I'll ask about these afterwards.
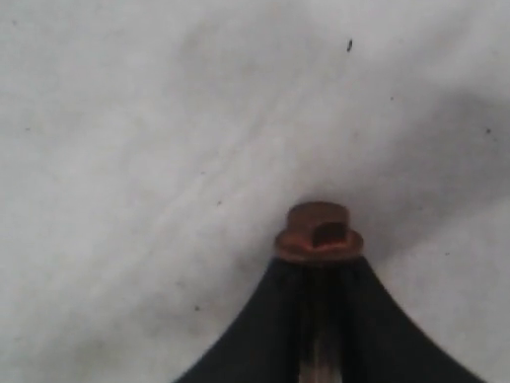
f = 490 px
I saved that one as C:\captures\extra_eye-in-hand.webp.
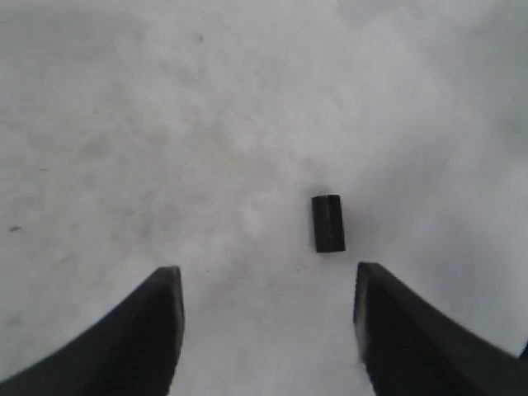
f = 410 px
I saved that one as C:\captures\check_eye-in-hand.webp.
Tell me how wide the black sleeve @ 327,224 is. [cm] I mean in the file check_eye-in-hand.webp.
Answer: 1.8 cm
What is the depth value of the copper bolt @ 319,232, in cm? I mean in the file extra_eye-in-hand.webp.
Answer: 11.2 cm
